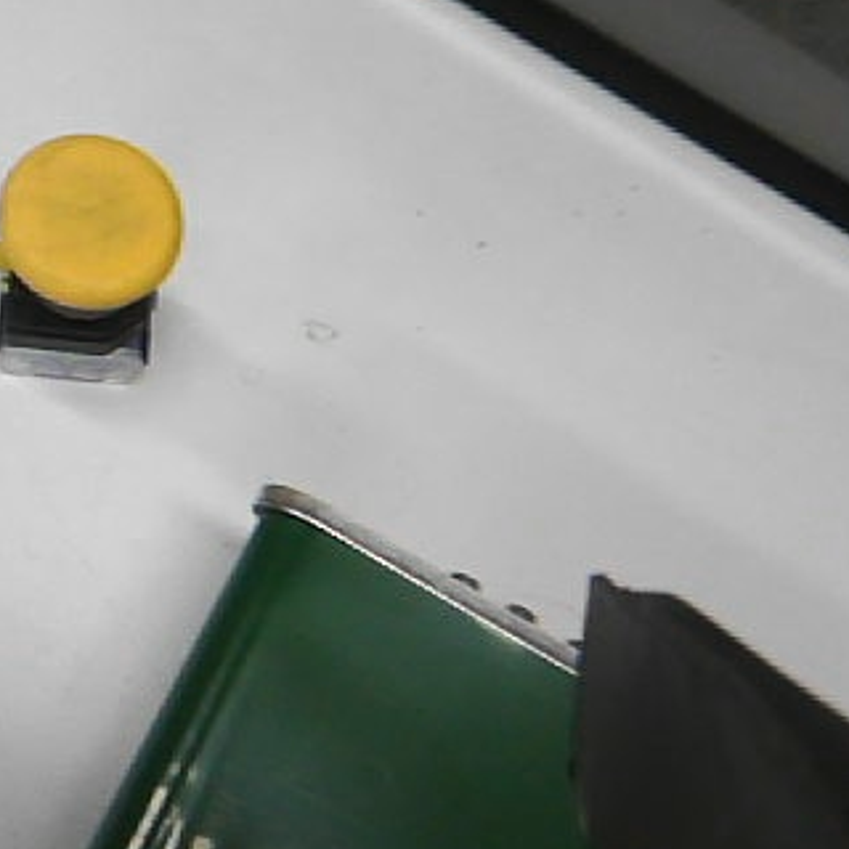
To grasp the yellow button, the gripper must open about 38 mm.
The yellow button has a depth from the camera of 265 mm.
